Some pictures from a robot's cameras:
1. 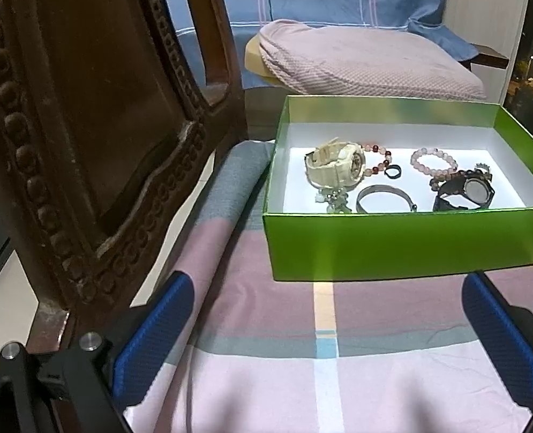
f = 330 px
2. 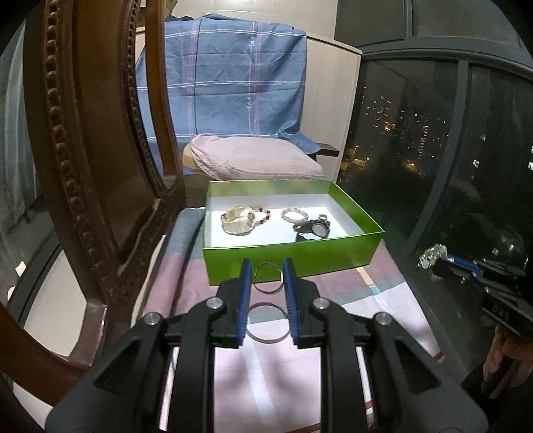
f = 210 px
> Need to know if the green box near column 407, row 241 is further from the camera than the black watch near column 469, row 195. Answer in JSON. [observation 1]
{"answer": false}
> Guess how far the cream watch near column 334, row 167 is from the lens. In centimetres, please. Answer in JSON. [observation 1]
{"answer_cm": 31.7}
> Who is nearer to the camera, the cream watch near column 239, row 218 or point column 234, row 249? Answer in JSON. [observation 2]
{"answer": "point column 234, row 249"}
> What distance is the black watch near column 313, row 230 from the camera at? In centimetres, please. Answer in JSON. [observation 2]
{"answer_cm": 38.9}
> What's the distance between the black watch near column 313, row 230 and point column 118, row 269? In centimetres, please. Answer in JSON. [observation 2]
{"answer_cm": 33.0}
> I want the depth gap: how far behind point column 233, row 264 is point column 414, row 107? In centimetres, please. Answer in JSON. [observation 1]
{"answer_cm": 6.7}
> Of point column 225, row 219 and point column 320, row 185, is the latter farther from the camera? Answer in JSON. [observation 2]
{"answer": true}
